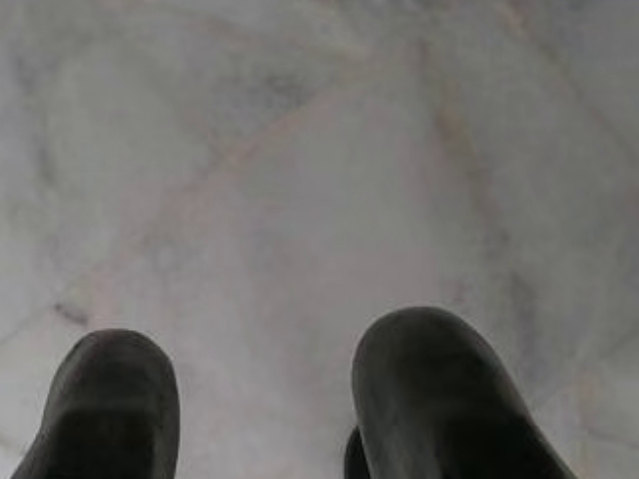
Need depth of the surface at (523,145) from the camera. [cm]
around 67.6 cm
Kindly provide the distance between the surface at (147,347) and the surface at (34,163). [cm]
around 61.7 cm
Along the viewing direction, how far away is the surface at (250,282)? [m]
around 0.659 m
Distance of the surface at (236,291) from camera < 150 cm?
yes
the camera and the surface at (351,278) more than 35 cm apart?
yes
